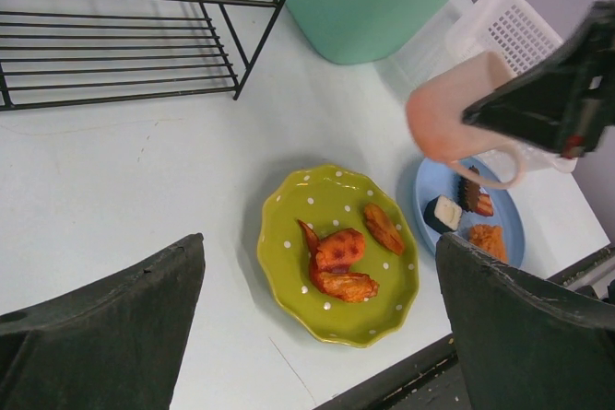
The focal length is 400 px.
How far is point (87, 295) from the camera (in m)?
0.089
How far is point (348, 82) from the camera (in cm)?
56.6
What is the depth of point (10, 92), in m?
0.345
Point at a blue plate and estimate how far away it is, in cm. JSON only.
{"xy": [436, 177], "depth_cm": 55.8}
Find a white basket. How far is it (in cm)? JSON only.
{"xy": [501, 25], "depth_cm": 76.9}
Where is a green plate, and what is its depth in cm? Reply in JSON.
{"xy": [322, 195], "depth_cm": 45.0}
